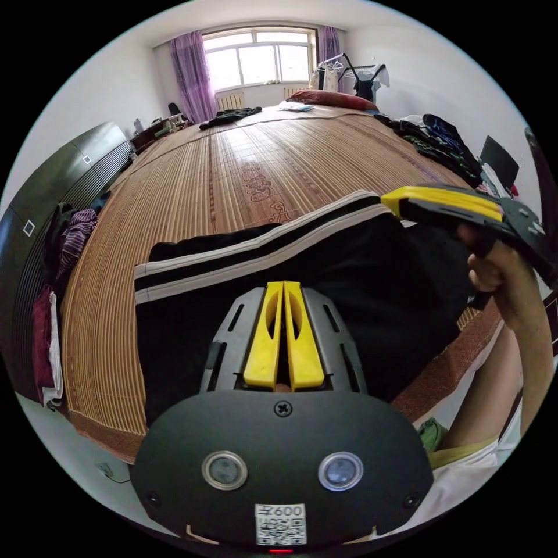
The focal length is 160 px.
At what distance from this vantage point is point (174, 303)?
20.3 cm

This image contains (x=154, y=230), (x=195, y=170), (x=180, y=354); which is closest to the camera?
(x=180, y=354)

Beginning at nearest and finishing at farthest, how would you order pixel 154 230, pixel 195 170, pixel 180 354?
pixel 180 354, pixel 154 230, pixel 195 170

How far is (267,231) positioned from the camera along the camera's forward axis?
0.23m

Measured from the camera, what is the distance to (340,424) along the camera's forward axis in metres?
0.04

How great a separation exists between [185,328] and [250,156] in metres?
0.60

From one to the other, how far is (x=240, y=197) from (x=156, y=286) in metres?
0.29

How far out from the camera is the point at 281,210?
339mm

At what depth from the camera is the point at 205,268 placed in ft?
0.71

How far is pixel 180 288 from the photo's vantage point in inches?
8.25

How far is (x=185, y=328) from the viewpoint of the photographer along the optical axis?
0.631 feet

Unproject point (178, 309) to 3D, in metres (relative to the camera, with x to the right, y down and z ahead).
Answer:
(-0.145, 0.033, 0.201)

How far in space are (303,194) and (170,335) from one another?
0.39 meters

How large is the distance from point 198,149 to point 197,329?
91.5 cm

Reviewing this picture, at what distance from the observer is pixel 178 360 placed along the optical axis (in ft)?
0.58

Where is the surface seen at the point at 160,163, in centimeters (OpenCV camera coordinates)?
(-67.9, -67.7, 60.5)

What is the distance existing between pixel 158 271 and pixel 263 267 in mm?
162

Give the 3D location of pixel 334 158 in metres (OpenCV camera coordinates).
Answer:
(0.177, -0.434, 0.448)

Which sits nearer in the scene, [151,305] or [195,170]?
[151,305]

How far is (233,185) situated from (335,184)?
28.3 cm

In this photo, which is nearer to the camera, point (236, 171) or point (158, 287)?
point (158, 287)

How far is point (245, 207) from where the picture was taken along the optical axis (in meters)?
0.35

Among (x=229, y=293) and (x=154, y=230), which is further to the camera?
(x=154, y=230)
